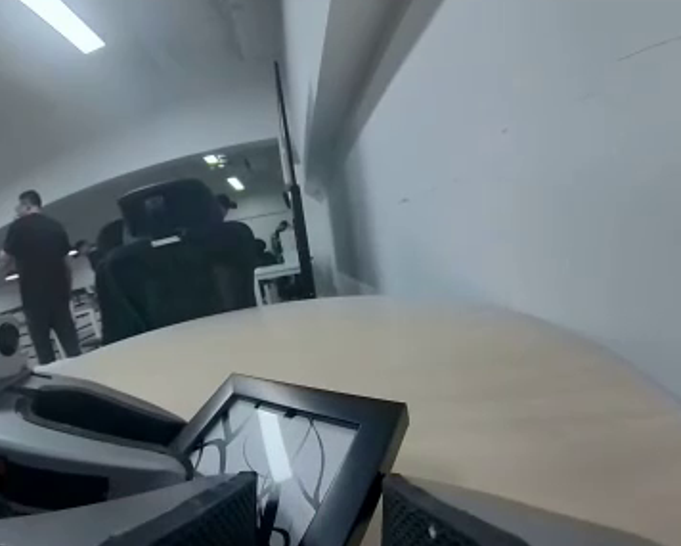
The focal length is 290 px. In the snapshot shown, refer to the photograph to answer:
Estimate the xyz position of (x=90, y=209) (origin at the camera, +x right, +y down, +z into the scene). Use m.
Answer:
(-2.919, -0.907, 2.764)

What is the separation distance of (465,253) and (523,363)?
33.1cm

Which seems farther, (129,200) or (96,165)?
(96,165)

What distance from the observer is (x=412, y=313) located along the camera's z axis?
1.639 feet

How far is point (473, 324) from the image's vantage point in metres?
0.394

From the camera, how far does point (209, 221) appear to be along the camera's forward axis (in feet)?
2.737

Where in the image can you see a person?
(41,276)

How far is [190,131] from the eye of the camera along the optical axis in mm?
2693

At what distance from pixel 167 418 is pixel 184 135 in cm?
332.7

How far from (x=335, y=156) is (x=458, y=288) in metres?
1.337

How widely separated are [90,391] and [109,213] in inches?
150.66

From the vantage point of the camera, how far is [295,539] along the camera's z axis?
0.235 feet

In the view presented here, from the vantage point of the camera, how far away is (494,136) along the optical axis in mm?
422

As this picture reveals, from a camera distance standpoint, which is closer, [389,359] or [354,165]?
[389,359]

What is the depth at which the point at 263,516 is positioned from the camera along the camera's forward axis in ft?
0.268

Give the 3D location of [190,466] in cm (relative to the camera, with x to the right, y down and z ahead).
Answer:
(-6.6, 8.4, 9.9)

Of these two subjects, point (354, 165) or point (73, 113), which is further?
point (73, 113)

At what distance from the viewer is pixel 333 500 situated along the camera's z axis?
8.0 centimetres
